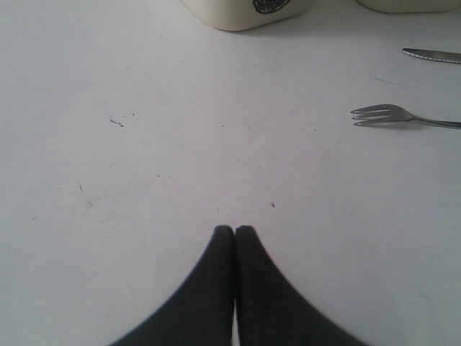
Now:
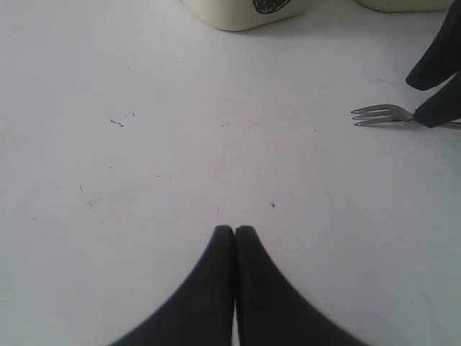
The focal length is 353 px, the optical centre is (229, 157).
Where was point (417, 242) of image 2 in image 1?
[417, 242]
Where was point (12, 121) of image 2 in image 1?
[12, 121]
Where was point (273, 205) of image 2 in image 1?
[273, 205]
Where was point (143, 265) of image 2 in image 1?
[142, 265]
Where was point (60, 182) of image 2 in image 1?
[59, 182]
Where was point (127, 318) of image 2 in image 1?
[126, 318]
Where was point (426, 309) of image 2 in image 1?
[427, 310]
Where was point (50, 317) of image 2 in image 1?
[49, 317]
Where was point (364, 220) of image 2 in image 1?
[364, 220]
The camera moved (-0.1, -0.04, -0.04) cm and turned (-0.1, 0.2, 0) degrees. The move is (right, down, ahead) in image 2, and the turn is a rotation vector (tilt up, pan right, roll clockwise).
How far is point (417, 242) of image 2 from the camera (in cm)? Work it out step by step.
Match in image 1: (417, 242)
Lens distortion: small
Without the rotation = (417, 242) rotated by (0.1, -0.2, 0) degrees = (415, 241)
Shift in x = 415 - 417 = -2 px, too small to triangulate
Depth by eye ≈ 22.2 cm
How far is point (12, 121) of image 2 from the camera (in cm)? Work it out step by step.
Match in image 1: (12, 121)
Lens distortion: small
Without the rotation = (12, 121) rotated by (0.1, -0.2, 0) degrees = (10, 120)
Shift in x = 10 - 12 = -2 px, too small to triangulate
Depth by eye ≈ 26.3 cm
